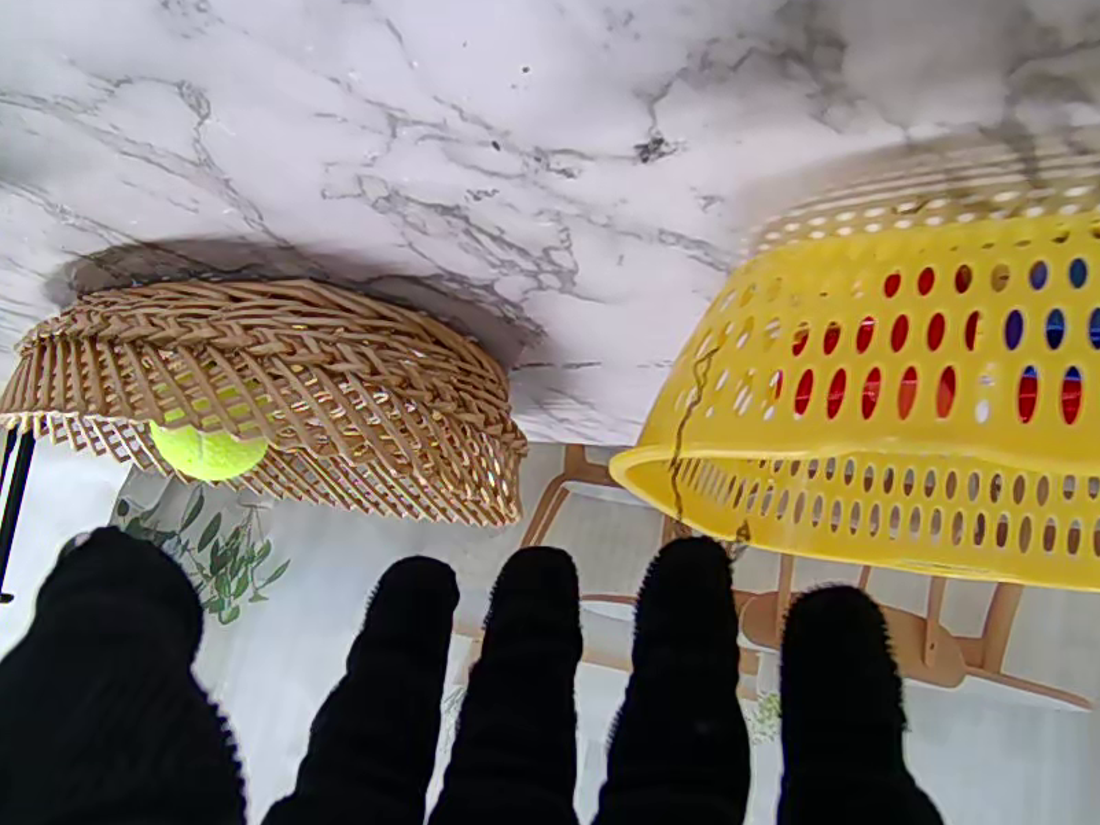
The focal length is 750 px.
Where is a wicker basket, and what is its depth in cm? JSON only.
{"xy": [261, 387], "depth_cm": 27.8}
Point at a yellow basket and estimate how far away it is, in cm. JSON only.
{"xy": [1003, 413], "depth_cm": 14.3}
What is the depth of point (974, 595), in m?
0.630
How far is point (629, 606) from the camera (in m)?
0.719
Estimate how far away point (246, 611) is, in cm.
93.5
